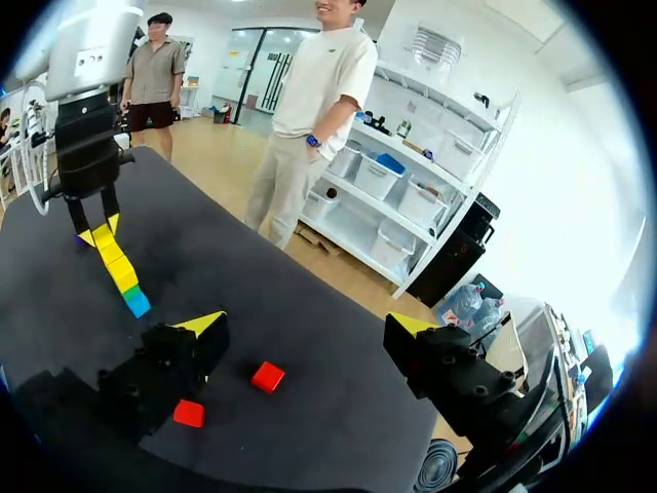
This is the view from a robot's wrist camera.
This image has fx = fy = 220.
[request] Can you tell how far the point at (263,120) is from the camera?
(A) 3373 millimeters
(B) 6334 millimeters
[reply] (A)
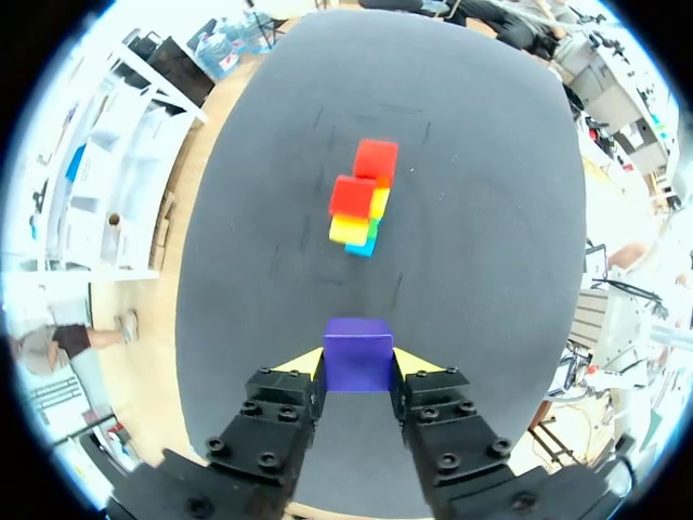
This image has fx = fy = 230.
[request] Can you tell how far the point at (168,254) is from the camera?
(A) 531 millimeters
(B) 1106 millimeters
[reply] (B)
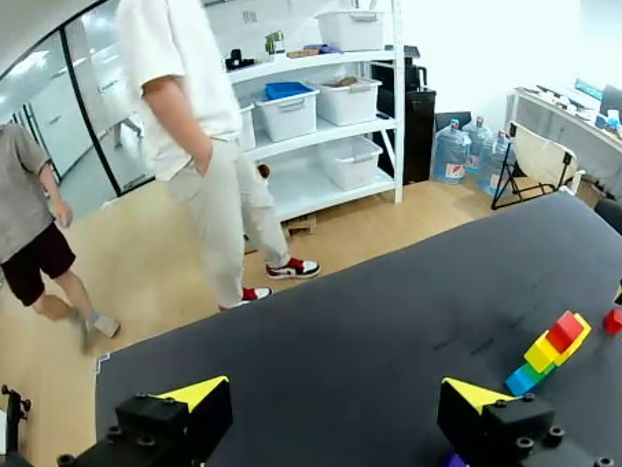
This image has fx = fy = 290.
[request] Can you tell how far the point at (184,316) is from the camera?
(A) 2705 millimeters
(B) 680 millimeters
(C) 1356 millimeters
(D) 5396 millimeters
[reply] (C)
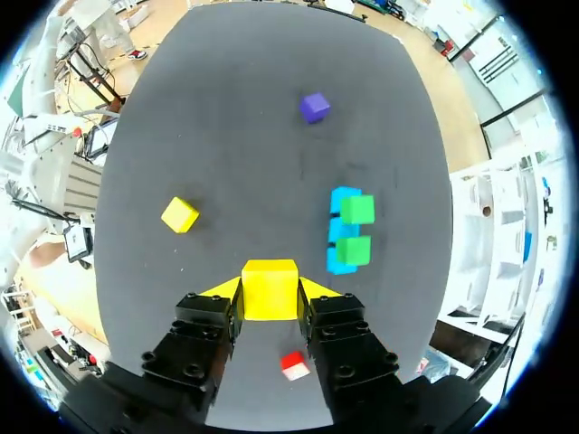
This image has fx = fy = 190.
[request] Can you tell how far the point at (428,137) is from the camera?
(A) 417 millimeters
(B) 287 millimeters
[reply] (B)
